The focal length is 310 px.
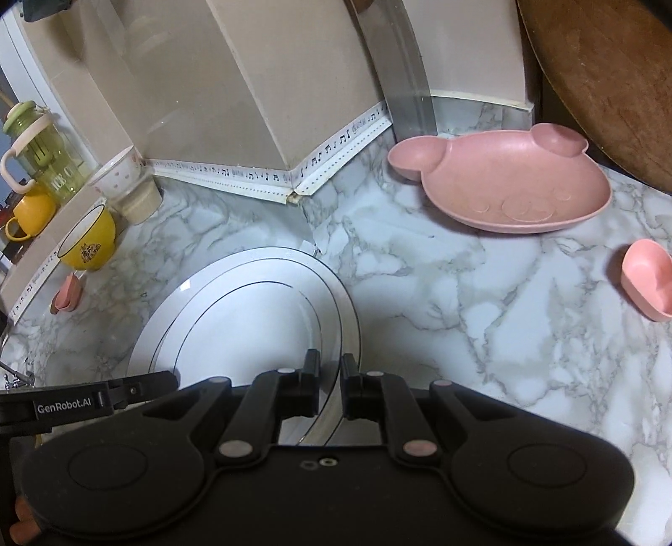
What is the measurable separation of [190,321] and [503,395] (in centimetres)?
21.8

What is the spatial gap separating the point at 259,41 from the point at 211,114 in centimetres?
9.6

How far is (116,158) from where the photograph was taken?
45.5 cm

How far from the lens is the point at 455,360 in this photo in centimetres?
18.8

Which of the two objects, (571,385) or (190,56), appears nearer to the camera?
(571,385)

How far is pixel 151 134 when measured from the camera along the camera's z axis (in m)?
0.389

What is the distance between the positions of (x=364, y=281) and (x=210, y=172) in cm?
24.8

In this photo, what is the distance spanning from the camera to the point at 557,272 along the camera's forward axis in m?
0.197

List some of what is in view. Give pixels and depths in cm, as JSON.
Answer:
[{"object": "pink bear-shaped dish", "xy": [504, 185], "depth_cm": 26.4}]

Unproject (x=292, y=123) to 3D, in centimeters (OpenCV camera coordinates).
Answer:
(-3.0, -13.4, 23.3)

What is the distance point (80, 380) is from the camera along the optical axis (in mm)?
288

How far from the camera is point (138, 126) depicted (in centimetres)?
40.0

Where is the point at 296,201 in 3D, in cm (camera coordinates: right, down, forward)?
(-2.7, -7.0, 25.4)

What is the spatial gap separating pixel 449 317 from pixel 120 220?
0.612 meters

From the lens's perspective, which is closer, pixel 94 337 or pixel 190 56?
pixel 190 56

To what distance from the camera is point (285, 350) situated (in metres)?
0.182

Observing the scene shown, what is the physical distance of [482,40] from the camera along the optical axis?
232mm

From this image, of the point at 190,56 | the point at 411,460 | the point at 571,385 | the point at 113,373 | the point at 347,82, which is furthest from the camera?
the point at 113,373
